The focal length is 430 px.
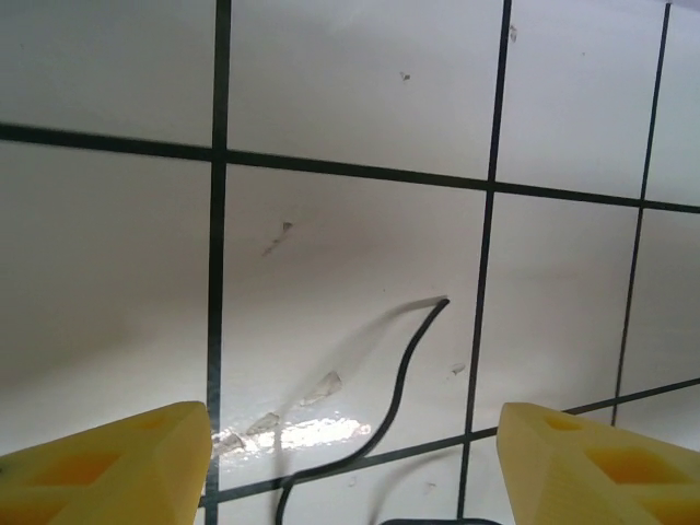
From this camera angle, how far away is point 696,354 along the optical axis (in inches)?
9.88

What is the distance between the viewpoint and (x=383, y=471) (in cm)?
15.6

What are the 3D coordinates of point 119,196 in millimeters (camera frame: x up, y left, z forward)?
(17, 57, 107)

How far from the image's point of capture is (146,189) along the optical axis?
11.0cm

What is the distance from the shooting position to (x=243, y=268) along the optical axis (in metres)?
0.124

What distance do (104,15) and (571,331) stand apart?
0.205m

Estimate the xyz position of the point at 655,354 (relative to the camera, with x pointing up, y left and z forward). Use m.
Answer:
(-0.048, -0.166, 0.231)

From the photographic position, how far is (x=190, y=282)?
0.117m

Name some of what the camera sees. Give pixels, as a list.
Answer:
- black cable [403, 366]

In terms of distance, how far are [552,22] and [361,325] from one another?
0.138 meters

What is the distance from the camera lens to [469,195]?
15.8 centimetres

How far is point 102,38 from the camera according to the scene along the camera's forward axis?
0.101 m

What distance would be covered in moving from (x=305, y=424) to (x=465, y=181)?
3.96 inches

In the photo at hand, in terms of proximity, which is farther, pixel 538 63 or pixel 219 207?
pixel 538 63

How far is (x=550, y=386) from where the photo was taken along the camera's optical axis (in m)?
0.193

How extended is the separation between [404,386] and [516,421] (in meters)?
0.073

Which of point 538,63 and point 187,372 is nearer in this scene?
point 187,372

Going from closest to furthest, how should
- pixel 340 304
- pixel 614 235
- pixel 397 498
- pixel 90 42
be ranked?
1. pixel 90 42
2. pixel 340 304
3. pixel 397 498
4. pixel 614 235
